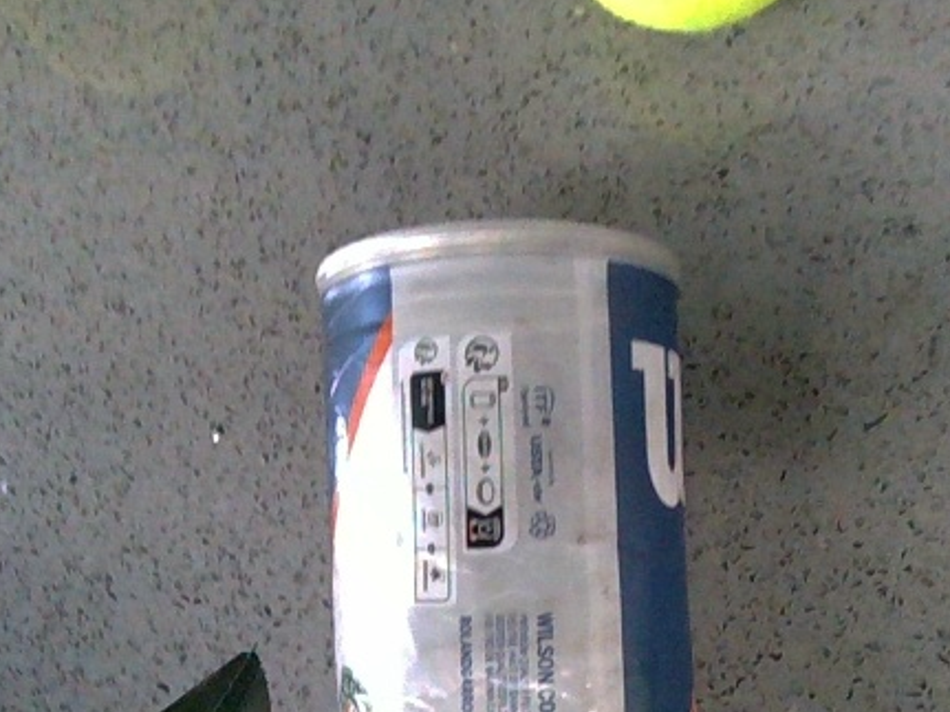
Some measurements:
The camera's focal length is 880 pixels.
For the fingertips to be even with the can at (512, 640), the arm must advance 4cm.
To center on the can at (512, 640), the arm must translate left.
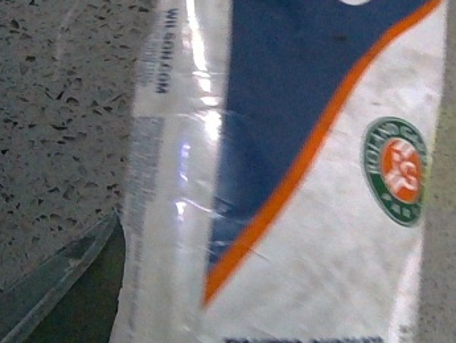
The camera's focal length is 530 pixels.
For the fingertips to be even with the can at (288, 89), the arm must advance 3cm.
